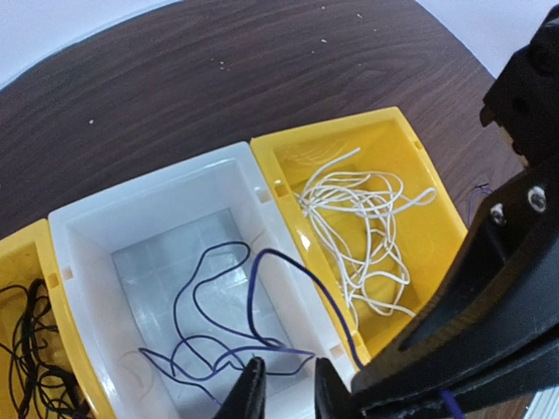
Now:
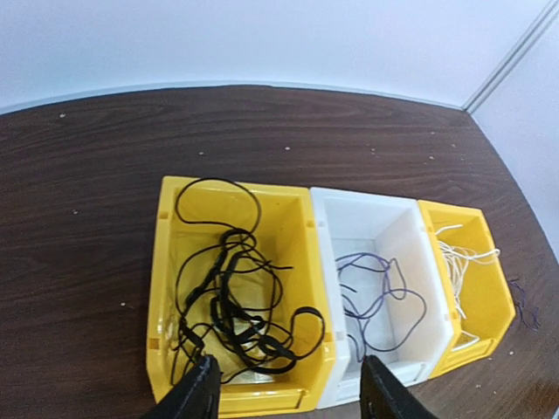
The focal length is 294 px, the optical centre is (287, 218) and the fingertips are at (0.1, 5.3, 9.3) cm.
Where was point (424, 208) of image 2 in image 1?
[263, 151]
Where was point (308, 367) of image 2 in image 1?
out of view
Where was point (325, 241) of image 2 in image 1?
[77, 302]
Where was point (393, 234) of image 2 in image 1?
[239, 200]
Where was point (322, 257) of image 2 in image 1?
[78, 330]
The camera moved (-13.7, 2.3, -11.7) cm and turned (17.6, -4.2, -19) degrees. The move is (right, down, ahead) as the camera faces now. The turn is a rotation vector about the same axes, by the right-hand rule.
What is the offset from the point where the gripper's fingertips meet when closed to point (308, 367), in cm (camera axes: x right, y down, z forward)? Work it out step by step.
Match in image 1: out of view, so can't triangulate
Estimated depth ≈ 19.7 cm
Right of the camera ≈ 1.6 cm
Down from the camera ≈ 11.0 cm
From the fingertips = (right, down, depth) - fingertips = (1.6, 11.0, 19.7) - (0.1, 5.3, 9.3) = (1.5, 5.7, 10.4) cm
If I closed now, would that point be between the fingertips? no
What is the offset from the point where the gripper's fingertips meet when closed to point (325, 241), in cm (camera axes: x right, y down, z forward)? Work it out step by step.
Match in image 1: (77, 302)
Lens distortion: too large to triangulate
Estimated depth ≈ 22.7 cm
Right of the camera = (x - centre x) · depth / focal length = (325 - 287) · 22.7 / 294 = 2.9 cm
Down from the camera = (y - centre y) · depth / focal length = (241 - 218) · 22.7 / 294 = 1.8 cm
From the fingertips = (right, down, depth) - fingertips = (2.9, 1.8, 22.7) - (0.1, 5.3, 9.3) = (2.8, -3.5, 13.4) cm
If I closed now, would that point be between the fingertips? no
